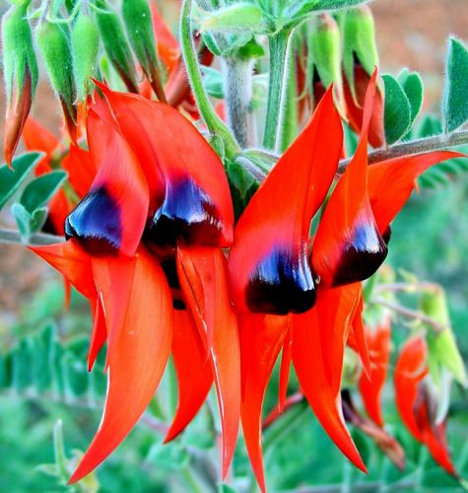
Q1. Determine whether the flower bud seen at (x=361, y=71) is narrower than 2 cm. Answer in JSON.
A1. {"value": true}

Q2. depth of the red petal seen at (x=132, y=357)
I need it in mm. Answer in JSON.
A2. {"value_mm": 283}

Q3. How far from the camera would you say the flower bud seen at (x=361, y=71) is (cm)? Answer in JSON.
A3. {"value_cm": 36.0}

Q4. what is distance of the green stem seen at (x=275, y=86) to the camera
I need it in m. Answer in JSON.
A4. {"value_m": 0.312}

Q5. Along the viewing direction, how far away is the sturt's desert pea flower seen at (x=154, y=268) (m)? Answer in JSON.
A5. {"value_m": 0.292}

